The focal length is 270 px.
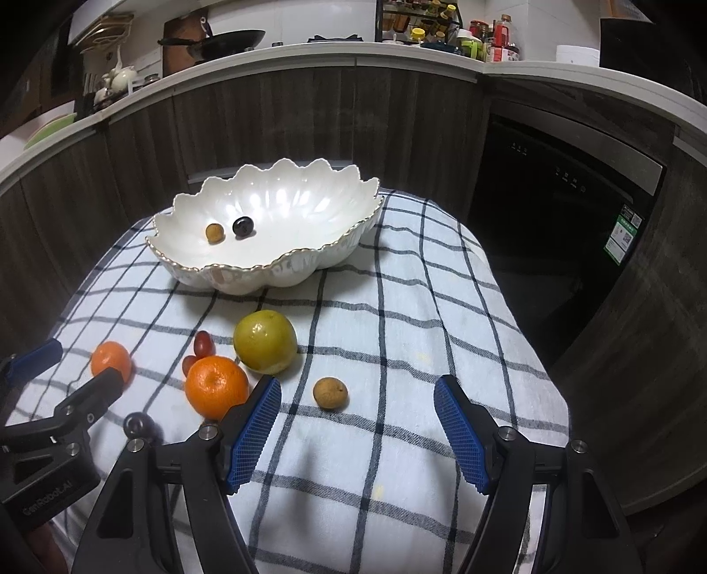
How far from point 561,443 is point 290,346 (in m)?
0.218

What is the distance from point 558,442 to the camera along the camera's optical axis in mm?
142

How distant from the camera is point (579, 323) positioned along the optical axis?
35.7 centimetres

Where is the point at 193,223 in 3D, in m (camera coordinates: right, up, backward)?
(-0.225, 0.112, -0.315)

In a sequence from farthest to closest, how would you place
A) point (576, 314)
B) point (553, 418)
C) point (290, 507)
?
point (576, 314) → point (553, 418) → point (290, 507)

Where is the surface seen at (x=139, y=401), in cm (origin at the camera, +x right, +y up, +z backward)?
(-18.3, -8.1, -16.4)

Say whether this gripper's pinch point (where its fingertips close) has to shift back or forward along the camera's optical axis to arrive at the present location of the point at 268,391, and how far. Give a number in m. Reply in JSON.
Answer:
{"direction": "back", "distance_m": 0.030}

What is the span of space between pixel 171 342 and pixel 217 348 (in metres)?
0.054

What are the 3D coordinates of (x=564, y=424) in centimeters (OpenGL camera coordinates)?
(16.1, -9.3, -15.1)

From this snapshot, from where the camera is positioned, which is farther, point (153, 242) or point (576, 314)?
point (576, 314)

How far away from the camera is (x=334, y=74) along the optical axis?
1.807 ft

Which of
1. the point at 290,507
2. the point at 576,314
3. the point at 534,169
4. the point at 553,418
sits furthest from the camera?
the point at 534,169

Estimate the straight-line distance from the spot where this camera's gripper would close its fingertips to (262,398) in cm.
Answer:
5.1

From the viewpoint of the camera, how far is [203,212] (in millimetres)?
331

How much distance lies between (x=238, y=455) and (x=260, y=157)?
0.873 m

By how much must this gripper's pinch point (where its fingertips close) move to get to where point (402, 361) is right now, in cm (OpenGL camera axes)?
(3.3, -0.7, -7.3)

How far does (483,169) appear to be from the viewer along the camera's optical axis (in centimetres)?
68.6

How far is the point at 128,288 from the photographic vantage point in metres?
0.259

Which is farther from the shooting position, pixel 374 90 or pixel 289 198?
pixel 374 90

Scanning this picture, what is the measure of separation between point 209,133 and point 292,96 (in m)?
0.293

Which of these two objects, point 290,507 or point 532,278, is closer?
point 290,507

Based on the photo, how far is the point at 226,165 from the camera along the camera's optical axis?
0.733 meters

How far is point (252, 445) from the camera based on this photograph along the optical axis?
0.256 feet

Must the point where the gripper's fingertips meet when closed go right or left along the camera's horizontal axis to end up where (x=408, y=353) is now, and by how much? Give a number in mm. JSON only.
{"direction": "right", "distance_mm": 39}

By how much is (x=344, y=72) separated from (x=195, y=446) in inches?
32.89

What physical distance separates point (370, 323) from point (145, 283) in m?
0.285

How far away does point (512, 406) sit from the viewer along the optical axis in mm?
168
